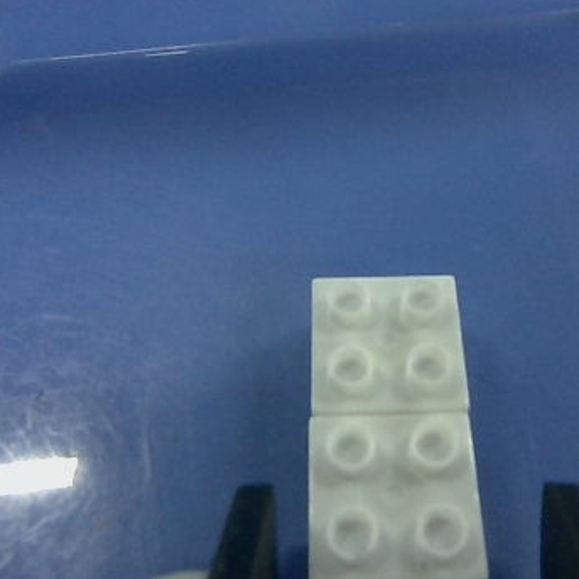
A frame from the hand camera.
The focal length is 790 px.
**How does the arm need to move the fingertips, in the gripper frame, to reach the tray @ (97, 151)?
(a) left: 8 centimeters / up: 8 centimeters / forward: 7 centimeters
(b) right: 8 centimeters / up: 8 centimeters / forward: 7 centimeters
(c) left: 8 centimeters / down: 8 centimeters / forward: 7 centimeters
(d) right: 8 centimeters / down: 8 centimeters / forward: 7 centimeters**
a

